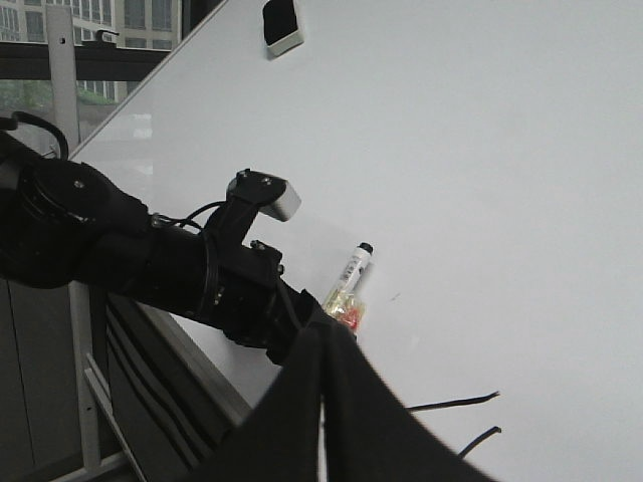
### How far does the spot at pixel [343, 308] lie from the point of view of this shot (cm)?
I'd say 41.6 cm.

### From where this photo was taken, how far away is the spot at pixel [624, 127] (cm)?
Around 40.7 cm.

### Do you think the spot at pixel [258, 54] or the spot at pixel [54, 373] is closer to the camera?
The spot at pixel [258, 54] is the nearer one.

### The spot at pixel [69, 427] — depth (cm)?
Maybe 115.6 cm.

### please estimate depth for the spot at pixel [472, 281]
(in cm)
That's 39.7 cm.

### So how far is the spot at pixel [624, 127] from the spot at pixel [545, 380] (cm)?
Looks like 22.2 cm.

